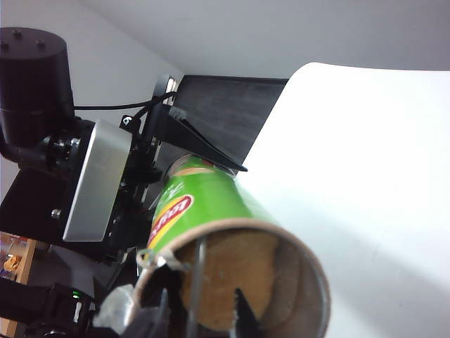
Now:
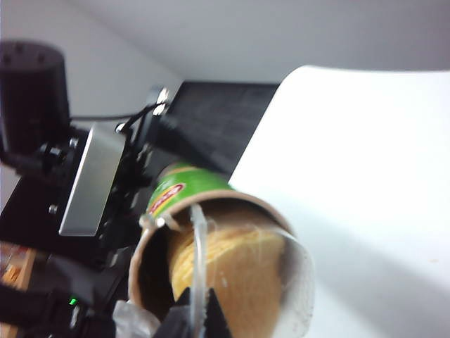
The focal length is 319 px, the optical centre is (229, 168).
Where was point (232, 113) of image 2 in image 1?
[235, 108]
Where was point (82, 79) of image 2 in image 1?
[84, 69]
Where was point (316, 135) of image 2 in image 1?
[324, 134]
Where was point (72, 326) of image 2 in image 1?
[74, 321]
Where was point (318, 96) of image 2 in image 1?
[328, 94]
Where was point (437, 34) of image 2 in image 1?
out of view
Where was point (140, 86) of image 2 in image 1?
[143, 79]
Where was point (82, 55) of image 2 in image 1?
[85, 46]
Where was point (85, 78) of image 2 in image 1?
[87, 69]
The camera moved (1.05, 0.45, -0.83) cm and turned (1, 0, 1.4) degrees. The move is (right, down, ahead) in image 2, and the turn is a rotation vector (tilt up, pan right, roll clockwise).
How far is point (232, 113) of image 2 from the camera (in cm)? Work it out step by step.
In image 1: (235, 108)
Lens distortion: small
With the camera's turn undone = (235, 108) rotated by (-1, 0, -1.4) degrees = (234, 114)
Shift in x = 234 - 232 = 2 px, too small to triangulate
Depth by eye: about 249.1 cm
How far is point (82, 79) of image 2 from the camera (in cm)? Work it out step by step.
In image 1: (84, 69)
Lens distortion: small
With the camera's turn undone = (84, 69) rotated by (-1, 0, -1.4) degrees = (82, 79)
Shift in x = 82 - 82 = 0 px, too small to triangulate
Depth by eye: about 269.6 cm
